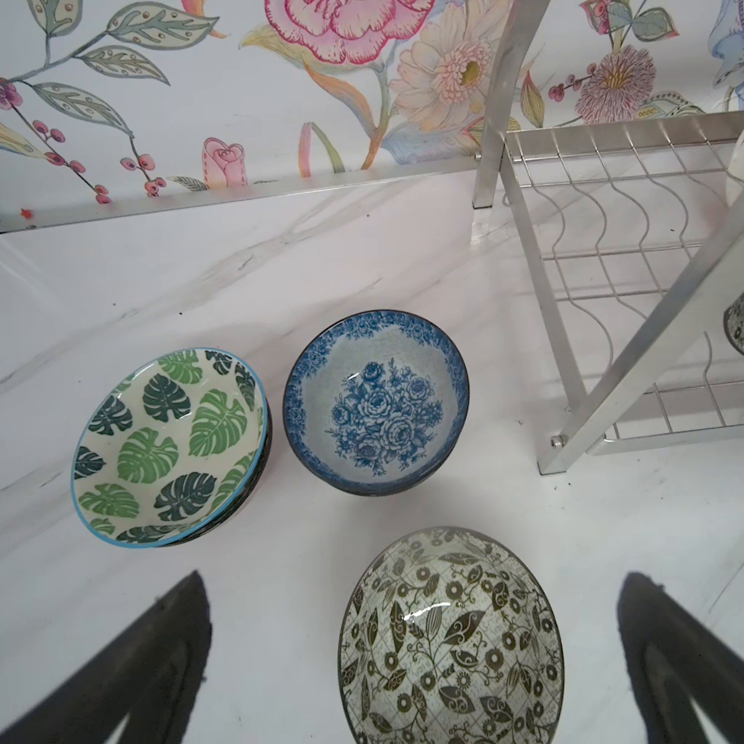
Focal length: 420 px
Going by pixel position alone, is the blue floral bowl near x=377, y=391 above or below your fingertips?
In the photo, the blue floral bowl near x=377, y=391 is above the fingertips.

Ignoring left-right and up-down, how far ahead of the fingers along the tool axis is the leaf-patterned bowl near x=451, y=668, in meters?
Approximately 0.077 m.

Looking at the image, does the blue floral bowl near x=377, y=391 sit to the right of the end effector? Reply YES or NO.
NO

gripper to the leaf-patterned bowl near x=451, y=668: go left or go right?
Pretty sure it's right.

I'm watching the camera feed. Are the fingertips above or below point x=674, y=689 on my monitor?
The fingertips appear above point x=674, y=689 in the 2D image.

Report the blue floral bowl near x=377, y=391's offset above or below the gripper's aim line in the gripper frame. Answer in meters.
Move 0.069 m down.

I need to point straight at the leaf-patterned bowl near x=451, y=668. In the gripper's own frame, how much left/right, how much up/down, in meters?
It's 0.021 m right and 0.166 m down.

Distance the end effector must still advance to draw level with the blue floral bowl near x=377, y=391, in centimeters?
Roughly 20.4 cm.

